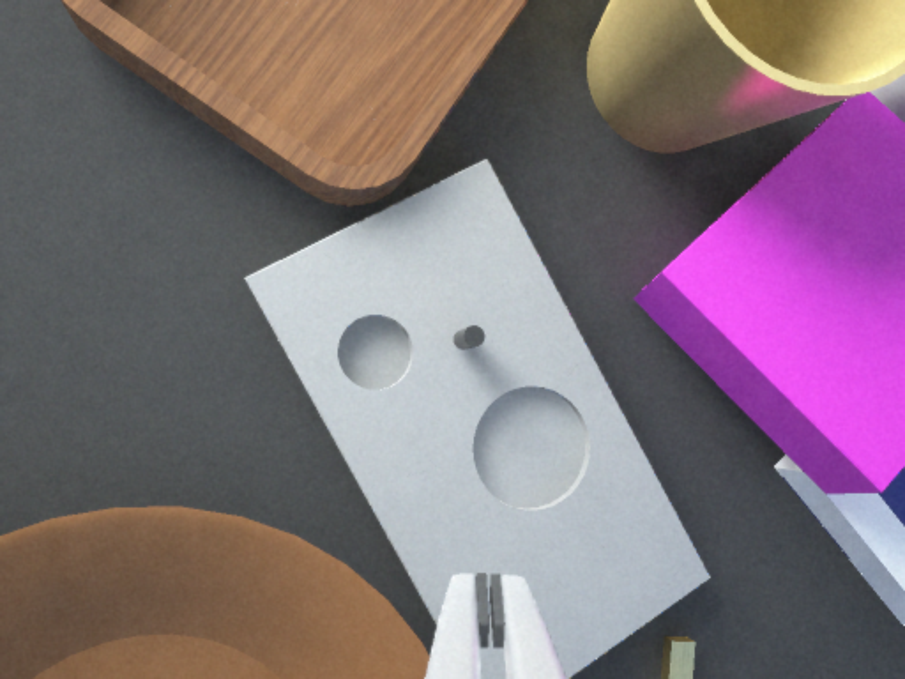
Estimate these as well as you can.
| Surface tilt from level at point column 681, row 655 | 1 deg |
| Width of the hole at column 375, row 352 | 2.4 cm |
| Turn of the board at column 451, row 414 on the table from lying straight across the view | 61 deg |
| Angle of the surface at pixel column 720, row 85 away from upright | 9 deg |
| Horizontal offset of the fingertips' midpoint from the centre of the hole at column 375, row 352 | 6.1 cm |
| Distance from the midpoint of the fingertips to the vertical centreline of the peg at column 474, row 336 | 6.2 cm |
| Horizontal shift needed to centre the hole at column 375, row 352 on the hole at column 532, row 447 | 6.0 cm |
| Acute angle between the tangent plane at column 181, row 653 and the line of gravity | 90 deg |
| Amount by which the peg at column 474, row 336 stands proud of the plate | 1.5 cm |
